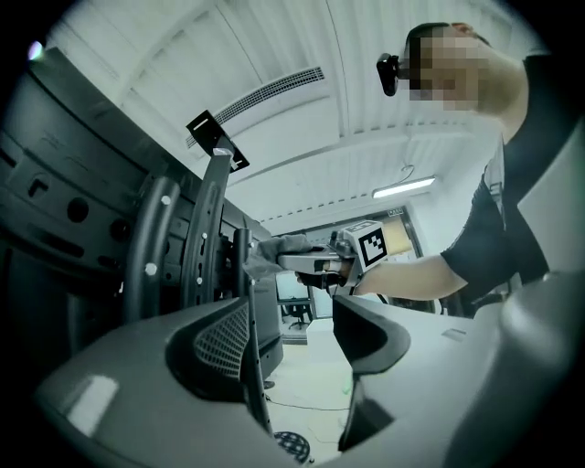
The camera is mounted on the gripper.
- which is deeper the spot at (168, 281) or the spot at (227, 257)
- The spot at (227, 257).
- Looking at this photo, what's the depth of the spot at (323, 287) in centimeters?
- About 25.2 cm.
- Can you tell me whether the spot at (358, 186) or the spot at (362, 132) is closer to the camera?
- The spot at (362, 132).
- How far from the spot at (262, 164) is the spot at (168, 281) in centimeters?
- About 152.9 cm.
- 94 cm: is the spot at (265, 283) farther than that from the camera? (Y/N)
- N.
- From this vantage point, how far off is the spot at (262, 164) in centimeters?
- About 144.4 cm.
